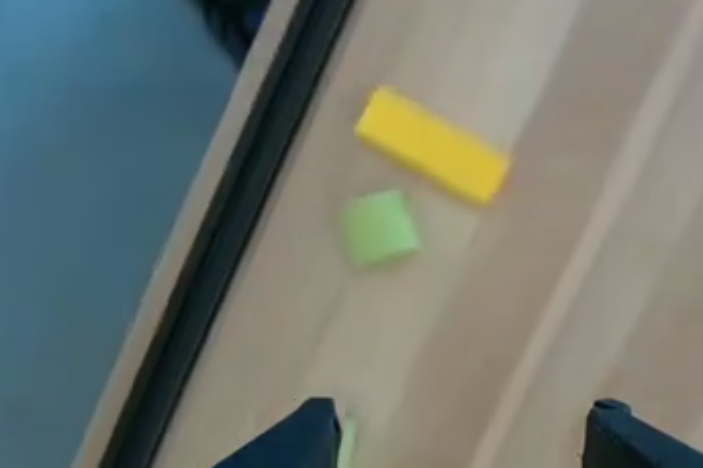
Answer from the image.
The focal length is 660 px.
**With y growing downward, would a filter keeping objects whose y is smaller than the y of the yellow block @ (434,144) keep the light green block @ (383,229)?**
no

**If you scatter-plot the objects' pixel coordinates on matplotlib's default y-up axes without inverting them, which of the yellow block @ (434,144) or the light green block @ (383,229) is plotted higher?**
the light green block

